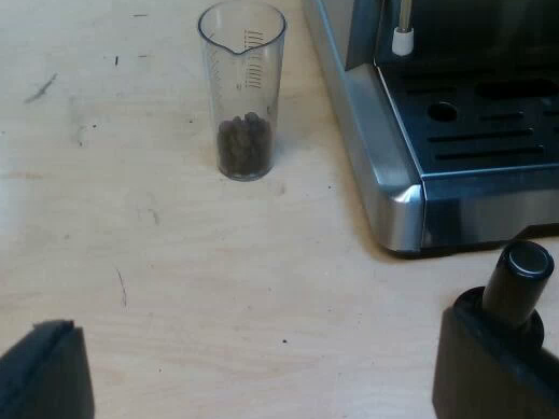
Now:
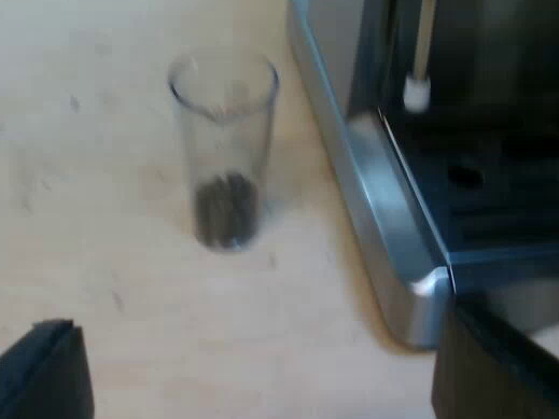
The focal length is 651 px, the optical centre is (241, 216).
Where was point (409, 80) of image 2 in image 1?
[396, 31]
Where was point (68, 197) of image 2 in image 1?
[111, 137]
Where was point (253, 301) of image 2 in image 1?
[265, 218]
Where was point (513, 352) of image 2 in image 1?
on the gripper
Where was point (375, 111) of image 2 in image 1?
[370, 61]
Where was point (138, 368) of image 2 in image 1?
[171, 267]
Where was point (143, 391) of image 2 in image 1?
[175, 283]
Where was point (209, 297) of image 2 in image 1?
[229, 215]
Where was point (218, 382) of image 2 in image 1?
[235, 278]
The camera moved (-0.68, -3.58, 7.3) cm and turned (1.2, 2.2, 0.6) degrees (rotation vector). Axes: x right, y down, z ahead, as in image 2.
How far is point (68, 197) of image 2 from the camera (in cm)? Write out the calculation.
In image 1: (111, 137)
Lens distortion: small
Corrected for the turn = (111, 137) rotated by (-1.2, -2.2, -0.6) degrees = (84, 152)
Disparity in y = 152 - 197 = -45 px
Pixels from centre = 152 - 216 = -64 px
Depth = (focal length * move down - pixels from centre * move ahead) / disparity = (651 * (-3.58) - (-64) * 7.3) / (-45) = (-2330.58 - (-467.2)) / (-45) = -1863.38 / (-45) = 41.4 cm
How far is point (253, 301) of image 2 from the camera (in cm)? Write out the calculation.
In image 1: (265, 218)
Lens distortion: small
Corrected for the turn = (265, 218) rotated by (-1.2, -2.2, -0.6) degrees = (240, 232)
Disparity in y = 232 - 301 = -69 px
Pixels from centre = 232 - 216 = 16 px
Depth = (focal length * move down - pixels from centre * move ahead) / disparity = (651 * (-3.58) - 16 * 7.3) / (-69) = (-2330.58 - 116.8) / (-69) = -2447.38 / (-69) = 35.5 cm
